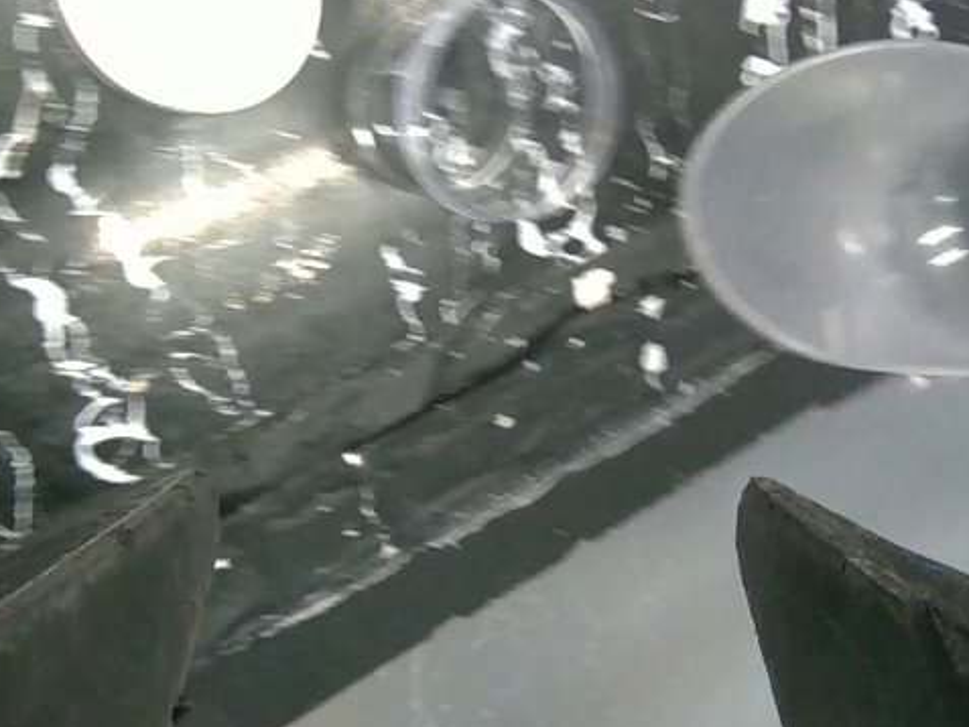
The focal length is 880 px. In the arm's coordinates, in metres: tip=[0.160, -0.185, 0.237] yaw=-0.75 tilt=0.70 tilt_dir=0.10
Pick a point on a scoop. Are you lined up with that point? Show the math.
Scoop: at (945, 208)
Spot straight below the gripper: (194, 247)
Gap right in the picture: about 0.078 m
Gap up in the picture: about 0.045 m
Picture right, in the arm's axes = (cos(yaw), sin(yaw)) = (cos(-0.75), sin(-0.75)) = (0.732, -0.682)
Picture up, in the arm's axes = (-sin(yaw), cos(yaw)) = (0.682, 0.732)
Move = gap right * picture right + gap up * picture up = 0.078 * (0.732, -0.682) + 0.045 * (0.682, 0.732) = (0.088, -0.020) m
Goal = tip + move = (0.160, -0.185) + (0.088, -0.020) = (0.248, -0.205) m
Distance to move = sqrt(0.088^2 + (-0.020)^2) = 0.090 m
Lined up (within 0.02 m)? 0.090 >= 0.02, so no
